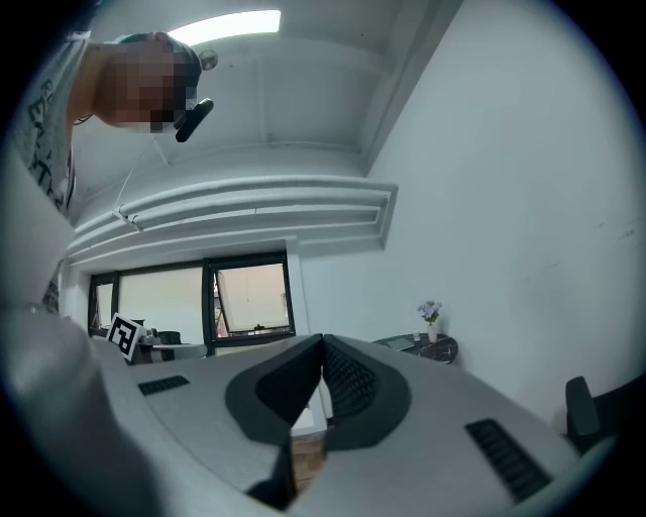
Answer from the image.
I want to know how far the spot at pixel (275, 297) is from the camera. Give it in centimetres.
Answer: The camera is 170.2 cm from the spot at pixel (275, 297).
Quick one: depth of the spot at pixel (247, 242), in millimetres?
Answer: It's roughly 1352 mm from the lens.
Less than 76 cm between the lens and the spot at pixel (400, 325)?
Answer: No
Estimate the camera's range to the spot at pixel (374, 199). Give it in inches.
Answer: Approximately 57.9 in.
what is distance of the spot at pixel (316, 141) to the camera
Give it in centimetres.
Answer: 200.2 cm.
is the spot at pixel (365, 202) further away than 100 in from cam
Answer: No
